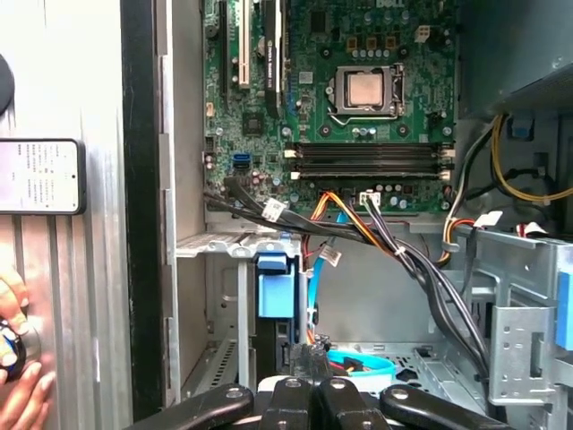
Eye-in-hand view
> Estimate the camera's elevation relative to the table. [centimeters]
37.1
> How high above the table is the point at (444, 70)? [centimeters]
1.5
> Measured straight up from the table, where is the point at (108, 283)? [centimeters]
0.0
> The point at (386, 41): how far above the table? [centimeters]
1.7
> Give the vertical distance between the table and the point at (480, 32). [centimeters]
4.4
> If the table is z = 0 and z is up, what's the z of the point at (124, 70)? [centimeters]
17.4
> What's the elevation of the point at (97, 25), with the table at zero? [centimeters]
0.0
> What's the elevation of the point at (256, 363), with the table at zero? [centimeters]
15.4
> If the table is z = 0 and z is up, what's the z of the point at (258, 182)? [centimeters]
2.7
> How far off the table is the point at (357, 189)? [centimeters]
2.0
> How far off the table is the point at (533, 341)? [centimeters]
16.0
